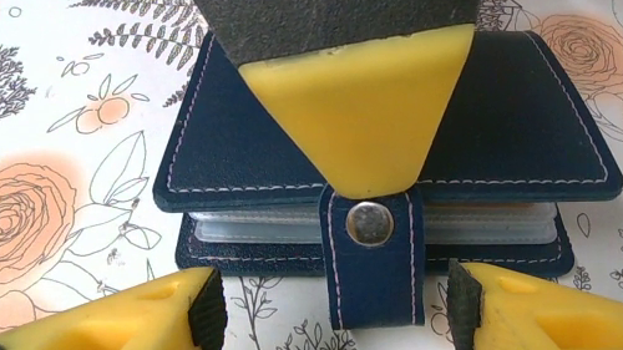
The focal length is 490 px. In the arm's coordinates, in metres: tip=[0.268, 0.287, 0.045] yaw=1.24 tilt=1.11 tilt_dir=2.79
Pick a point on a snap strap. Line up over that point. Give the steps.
Snap strap: at (374, 259)
Where the gripper would land: (335, 309)
Gap right in the image ~ 0.008 m
Gap up in the image ~ 0.007 m
Image right, in the arm's axes = (cos(yaw), sin(yaw)) = (cos(1.24), sin(1.24)) = (0.325, 0.946)
Image up, in the arm's axes = (-sin(yaw), cos(yaw)) = (-0.946, 0.325)
Move = gap right * image right + gap up * image up = 0.008 * (0.325, 0.946) + 0.007 * (-0.946, 0.325) = (-0.004, 0.010) m
New position = tip + move = (0.268, 0.287) + (-0.004, 0.010) = (0.264, 0.297) m
Length of the move = sqrt((-0.004)**2 + 0.010**2) = 0.011 m
Lined up before moving (within 0.02 m)? 0.011 < 0.02, so yes
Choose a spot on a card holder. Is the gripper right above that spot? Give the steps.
Card holder: at (515, 122)
Where the gripper would land: (335, 309)
Gap right in the image ~ 0.044 m
Gap up in the image ~ 0.038 m
Image right, in the arm's axes = (cos(yaw), sin(yaw)) = (cos(1.24), sin(1.24)) = (0.325, 0.946)
Image up, in the arm's axes = (-sin(yaw), cos(yaw)) = (-0.946, 0.325)
Move = gap right * image right + gap up * image up = 0.044 * (0.325, 0.946) + 0.038 * (-0.946, 0.325) = (-0.022, 0.054) m
New position = tip + move = (0.268, 0.287) + (-0.022, 0.054) = (0.246, 0.341) m
Length of the move = sqrt((-0.022)**2 + 0.054**2) = 0.058 m
Lined up (within 0.02 m)? 0.058 >= 0.02, so no
